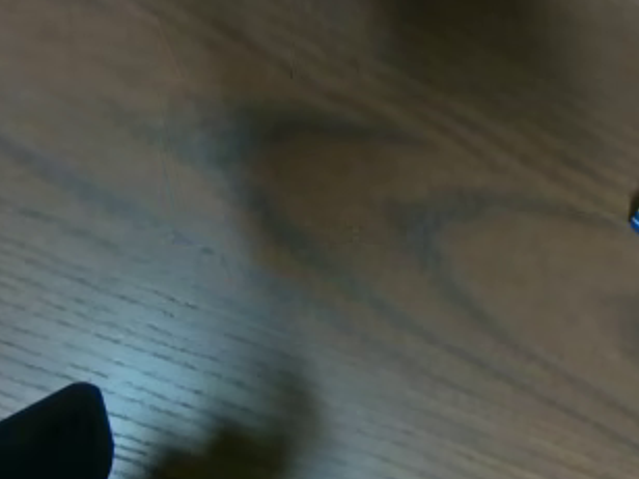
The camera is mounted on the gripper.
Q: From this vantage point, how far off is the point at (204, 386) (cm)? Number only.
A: 27.8
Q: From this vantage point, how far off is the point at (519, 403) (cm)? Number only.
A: 29.1
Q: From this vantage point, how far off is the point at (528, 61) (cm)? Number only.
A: 28.9
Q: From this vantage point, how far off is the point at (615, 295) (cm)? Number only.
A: 29.5
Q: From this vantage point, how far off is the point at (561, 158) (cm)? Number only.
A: 29.1
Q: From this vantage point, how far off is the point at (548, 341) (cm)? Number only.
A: 29.2
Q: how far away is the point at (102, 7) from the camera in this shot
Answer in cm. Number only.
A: 27.3
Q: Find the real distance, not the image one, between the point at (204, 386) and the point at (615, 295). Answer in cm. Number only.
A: 18.2
